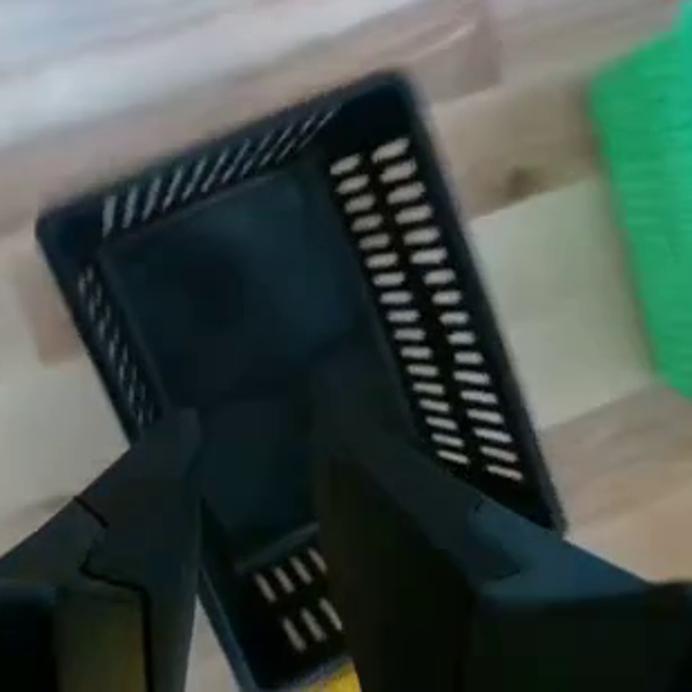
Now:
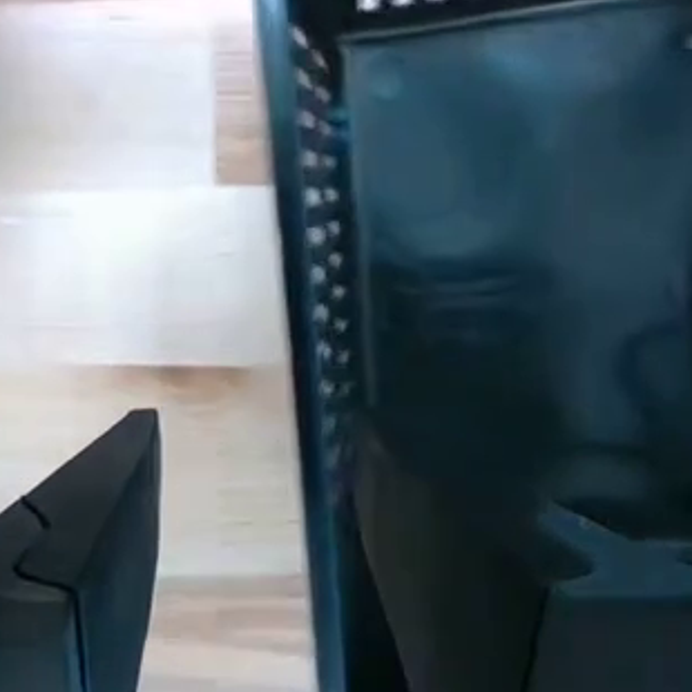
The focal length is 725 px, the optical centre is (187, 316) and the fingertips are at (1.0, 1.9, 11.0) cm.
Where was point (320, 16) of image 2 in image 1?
[84, 249]
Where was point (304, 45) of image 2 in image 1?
[79, 266]
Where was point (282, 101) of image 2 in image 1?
[78, 305]
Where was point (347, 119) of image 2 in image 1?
[115, 293]
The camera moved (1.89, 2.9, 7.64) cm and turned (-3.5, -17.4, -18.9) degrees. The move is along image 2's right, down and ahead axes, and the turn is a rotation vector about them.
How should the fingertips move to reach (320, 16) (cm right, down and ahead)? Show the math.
Same point in image 1: (84, 249)
Lens distortion: small
With the camera's turn undone = (84, 249) rotated by (3.5, 17.4, 18.9) degrees = (337, 210)
Shift in y = 210 - 16 = 194 px
Pixels from centre = 210 - 316 = -106 px
Depth = (focal length * move down - pixels from centre * move ahead) / shift = (725 * 2.9 - (-106) * 7.64) / 194 = (2102.5 - (-809.84)) / 194 = 2912.34 / 194 = 15.0 cm
Right of the camera = (x - centre x) * depth / focal length = (320 - 187) * 15.0 / 725 = 2.8 cm
Down from the camera = (y - centre y) * depth / focal length = (16 - 316) * 15.0 / 725 = -6.2 cm
From the fingertips = (right, down, depth) - fingertips = (2.8, -6.2, 15.0) - (1.0, 1.9, 11.0) = (1.8, -8.1, 4.0) cm
Would closing now pinch that exact spot? no
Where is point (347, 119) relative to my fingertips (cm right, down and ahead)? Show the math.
Same point in image 1: (115, 293)
Lens distortion: small
With the camera's turn undone = (115, 293) rotated by (3.5, 17.4, 18.9) degrees = (353, 262)
Shift in y = 262 - 119 = 143 px
Pixels from centre = 262 - 316 = -54 px
Depth = (focal length * move down - pixels from centre * move ahead) / shift = (725 * 2.9 - (-54) * 7.64) / 143 = (2102.5 - (-412.56)) / 143 = 2515.06 / 143 = 17.6 cm
Right of the camera = (x - centre x) * depth / focal length = (347 - 187) * 17.6 / 725 = 3.9 cm
Down from the camera = (y - centre y) * depth / focal length = (119 - 316) * 17.6 / 725 = -4.8 cm
From the fingertips = (right, down, depth) - fingertips = (3.9, -4.8, 17.6) - (1.0, 1.9, 11.0) = (2.9, -6.7, 6.6) cm
Would closing now pinch that exact spot? no
